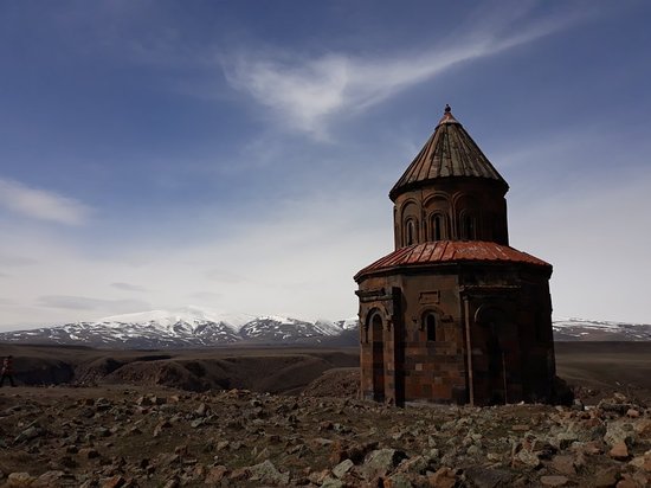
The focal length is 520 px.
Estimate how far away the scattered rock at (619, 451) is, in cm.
661.3
